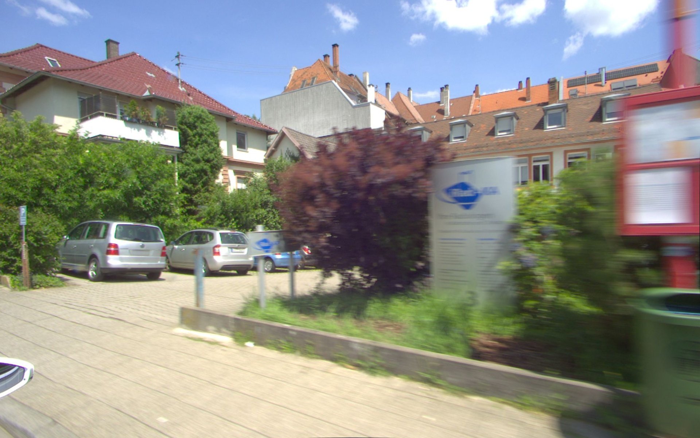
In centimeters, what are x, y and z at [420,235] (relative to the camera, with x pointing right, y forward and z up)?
(115, 582, -15)

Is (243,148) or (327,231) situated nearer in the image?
(327,231)

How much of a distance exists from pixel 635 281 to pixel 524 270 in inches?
57.4

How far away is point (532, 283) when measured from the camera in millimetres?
3812

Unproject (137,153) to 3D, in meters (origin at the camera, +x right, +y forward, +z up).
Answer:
(-7.90, 13.32, 2.60)

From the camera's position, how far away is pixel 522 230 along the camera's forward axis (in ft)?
13.6

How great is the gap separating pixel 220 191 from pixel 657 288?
17.4 meters

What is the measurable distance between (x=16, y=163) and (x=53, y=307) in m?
8.36

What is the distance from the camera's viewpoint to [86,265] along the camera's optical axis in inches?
391

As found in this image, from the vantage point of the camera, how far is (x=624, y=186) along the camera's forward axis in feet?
7.91

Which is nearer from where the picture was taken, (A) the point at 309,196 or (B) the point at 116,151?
(A) the point at 309,196

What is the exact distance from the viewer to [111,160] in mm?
13068

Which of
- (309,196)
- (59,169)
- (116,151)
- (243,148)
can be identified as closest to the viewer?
(309,196)

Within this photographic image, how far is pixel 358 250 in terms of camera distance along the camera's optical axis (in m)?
4.99

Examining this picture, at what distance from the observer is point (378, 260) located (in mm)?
5047

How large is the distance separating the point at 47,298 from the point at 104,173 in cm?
753

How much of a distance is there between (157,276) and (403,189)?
30.2ft

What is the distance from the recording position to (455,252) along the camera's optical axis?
4.51 m

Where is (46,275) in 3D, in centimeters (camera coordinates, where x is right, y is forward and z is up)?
(-735, 865, -116)

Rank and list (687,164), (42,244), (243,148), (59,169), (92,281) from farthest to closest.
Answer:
(243,148) > (59,169) > (92,281) > (42,244) > (687,164)

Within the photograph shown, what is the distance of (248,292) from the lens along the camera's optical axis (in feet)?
27.3

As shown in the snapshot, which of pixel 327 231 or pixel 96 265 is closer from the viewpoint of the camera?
pixel 327 231

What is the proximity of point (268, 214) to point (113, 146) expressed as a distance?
26.7 feet
